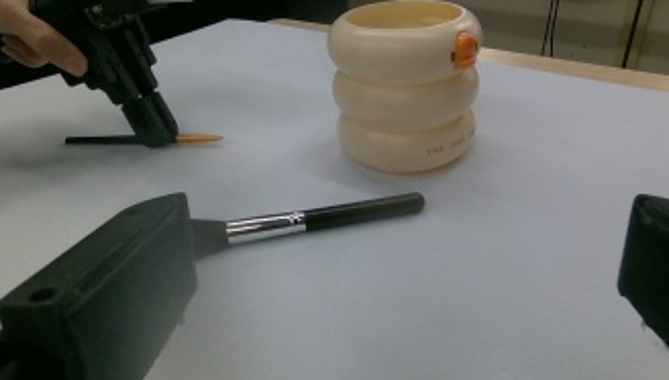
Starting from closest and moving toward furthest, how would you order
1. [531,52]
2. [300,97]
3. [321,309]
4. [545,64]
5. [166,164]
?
[321,309] → [166,164] → [300,97] → [545,64] → [531,52]

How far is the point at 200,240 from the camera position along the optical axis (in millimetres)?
263

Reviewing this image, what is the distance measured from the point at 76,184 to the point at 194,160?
87 millimetres

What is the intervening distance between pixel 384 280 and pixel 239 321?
0.08m

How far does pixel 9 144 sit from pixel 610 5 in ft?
5.00

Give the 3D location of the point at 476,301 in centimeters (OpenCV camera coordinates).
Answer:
(7.0, 5.5, 21.4)

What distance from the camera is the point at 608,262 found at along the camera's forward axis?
0.22 metres

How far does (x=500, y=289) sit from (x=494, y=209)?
66mm

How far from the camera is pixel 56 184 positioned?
1.144ft

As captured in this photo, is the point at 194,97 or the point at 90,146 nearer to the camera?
the point at 90,146

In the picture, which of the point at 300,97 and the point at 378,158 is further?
the point at 300,97

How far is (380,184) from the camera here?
0.999 feet

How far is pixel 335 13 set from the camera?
1.46 m

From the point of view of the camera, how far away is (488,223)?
0.26 metres

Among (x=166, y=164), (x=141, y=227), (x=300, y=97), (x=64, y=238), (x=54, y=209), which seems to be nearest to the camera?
(x=141, y=227)

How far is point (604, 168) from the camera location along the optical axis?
292 mm

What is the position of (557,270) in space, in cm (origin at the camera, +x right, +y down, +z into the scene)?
(11.7, 4.2, 22.4)

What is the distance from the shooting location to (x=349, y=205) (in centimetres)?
27.3

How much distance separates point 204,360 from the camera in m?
0.21

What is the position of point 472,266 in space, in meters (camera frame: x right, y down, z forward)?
(0.074, 0.041, 0.234)

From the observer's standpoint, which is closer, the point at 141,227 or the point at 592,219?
the point at 141,227

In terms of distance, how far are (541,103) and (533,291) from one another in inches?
8.90
